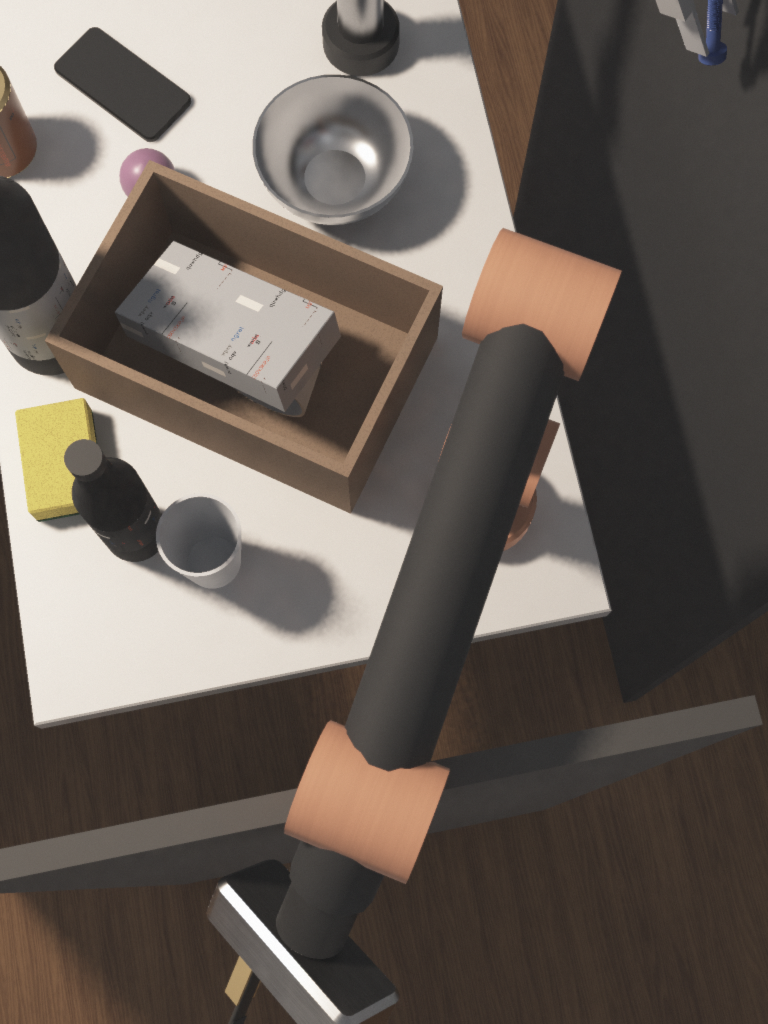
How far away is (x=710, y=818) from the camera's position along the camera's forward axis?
2049 millimetres

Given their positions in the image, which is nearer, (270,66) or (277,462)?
(277,462)

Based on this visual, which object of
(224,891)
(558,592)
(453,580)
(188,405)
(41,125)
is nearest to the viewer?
(453,580)

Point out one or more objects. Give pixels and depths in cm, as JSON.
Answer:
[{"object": "bottle", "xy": [113, 501], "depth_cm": 109.1}, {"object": "bolt", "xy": [714, 35], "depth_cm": 107.2}]

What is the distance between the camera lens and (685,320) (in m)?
1.408

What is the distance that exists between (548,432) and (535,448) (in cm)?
22.9

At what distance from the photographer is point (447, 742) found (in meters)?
2.079

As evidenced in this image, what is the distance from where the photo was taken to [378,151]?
1.347 m

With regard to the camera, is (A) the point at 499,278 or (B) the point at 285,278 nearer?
(A) the point at 499,278

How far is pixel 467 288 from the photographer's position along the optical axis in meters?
1.322

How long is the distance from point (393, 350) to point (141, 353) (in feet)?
0.815

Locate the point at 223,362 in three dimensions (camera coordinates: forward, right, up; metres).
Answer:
(1.161, -0.141, 0.132)

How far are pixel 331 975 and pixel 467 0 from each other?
6.662 ft

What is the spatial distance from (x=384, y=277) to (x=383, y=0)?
318 mm

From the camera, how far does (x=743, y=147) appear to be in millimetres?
1153

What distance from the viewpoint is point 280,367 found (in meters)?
1.151

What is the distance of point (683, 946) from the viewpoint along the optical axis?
1.999 meters

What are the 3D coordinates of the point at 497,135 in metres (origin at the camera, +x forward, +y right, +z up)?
(2.365, 0.204, 0.676)
